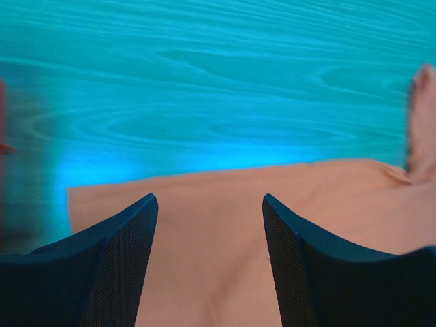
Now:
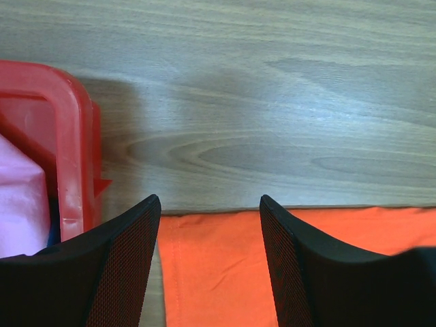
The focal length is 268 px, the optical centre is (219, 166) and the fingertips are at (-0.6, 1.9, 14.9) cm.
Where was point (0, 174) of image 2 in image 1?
out of view
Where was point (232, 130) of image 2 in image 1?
[136, 104]
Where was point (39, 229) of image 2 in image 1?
out of view
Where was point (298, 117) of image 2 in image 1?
[193, 93]
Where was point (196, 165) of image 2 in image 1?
[104, 136]
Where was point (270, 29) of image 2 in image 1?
[157, 30]
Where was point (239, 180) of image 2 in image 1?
[146, 147]
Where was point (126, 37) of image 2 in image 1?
[32, 31]
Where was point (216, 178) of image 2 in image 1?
[125, 147]
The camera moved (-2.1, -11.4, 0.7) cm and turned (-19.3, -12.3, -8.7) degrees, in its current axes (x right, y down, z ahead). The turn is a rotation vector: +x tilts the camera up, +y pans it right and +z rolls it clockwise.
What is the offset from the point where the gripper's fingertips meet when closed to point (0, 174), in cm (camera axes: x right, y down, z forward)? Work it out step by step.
Same point in image 1: out of view, so can't triangulate
Depth ≈ 17.7 cm
Right of the camera ≈ -14.7 cm
Down from the camera ≈ 0.5 cm
From the fingertips = (right, down, depth) − fingertips = (-14.7, 0.5, 17.7) − (-0.6, 1.9, 14.9) = (-14.1, -1.4, 2.8) cm
Would closing now pinch that exact spot? no
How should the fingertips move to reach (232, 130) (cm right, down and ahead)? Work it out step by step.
Same point in image 1: (136, 104)
Lens distortion: small
Corrected for the turn = (136, 104) rotated by (19.3, 12.3, 8.7) degrees = (207, -8)
Parallax in y = -8 − 130 = -138 px
Pixels from centre = -8 − 166 = -174 px
Depth = (focal length × move down − pixels from centre × move ahead) ÷ parallax = (268 × (-11.4) − (-174) × 0.7) ÷ (-138) = (-3055.2 − (-121.8)) ÷ (-138) = -2933.4 ÷ (-138) = 21.3 cm
Right of the camera = (x − centre x) × depth ÷ focal length = (232 − 219) × 21.3 ÷ 268 = 1.0 cm
Down from the camera = (y − centre y) × depth ÷ focal length = (130 − 166) × 21.3 ÷ 268 = -2.9 cm
From the fingertips = (right, down, depth) − fingertips = (1.0, -2.9, 21.3) − (-0.6, 1.9, 14.9) = (1.6, -4.8, 6.4) cm
Would closing now pinch that exact spot? no
